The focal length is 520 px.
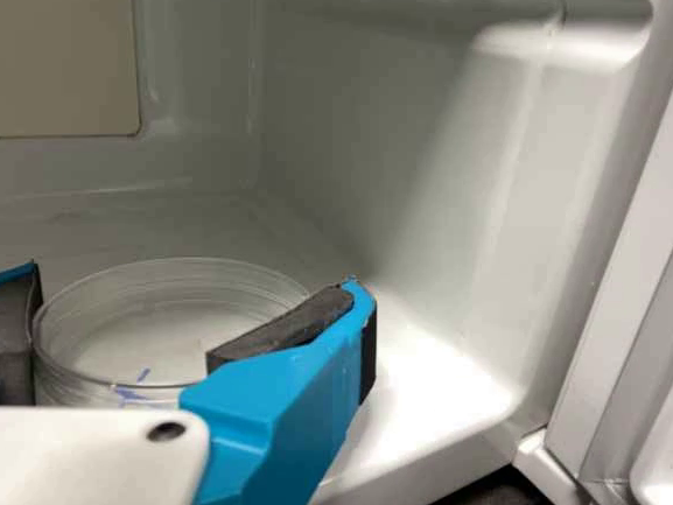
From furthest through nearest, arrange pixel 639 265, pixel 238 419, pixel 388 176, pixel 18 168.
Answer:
1. pixel 18 168
2. pixel 388 176
3. pixel 639 265
4. pixel 238 419

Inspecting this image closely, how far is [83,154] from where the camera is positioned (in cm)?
35.4

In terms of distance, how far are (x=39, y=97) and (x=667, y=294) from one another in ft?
1.147

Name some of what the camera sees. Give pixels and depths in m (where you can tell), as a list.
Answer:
- clear petri dish (144, 327)
- incubator (435, 198): 0.252 m

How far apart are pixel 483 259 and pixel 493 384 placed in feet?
0.177

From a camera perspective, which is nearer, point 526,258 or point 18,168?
point 526,258

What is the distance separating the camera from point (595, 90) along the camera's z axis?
0.177 m

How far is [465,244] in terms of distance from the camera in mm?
237

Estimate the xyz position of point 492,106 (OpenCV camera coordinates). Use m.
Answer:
(0.064, -0.060, 0.215)

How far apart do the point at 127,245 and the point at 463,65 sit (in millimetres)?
225

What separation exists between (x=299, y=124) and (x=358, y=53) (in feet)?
0.262

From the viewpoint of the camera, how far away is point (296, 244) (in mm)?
348

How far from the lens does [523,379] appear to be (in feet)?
0.718

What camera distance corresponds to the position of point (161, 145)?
1.231 feet

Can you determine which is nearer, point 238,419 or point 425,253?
point 238,419

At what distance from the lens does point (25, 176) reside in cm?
34.7

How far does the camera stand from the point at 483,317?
0.760 feet

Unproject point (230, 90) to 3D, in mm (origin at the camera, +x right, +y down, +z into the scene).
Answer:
(-77, -117, 377)
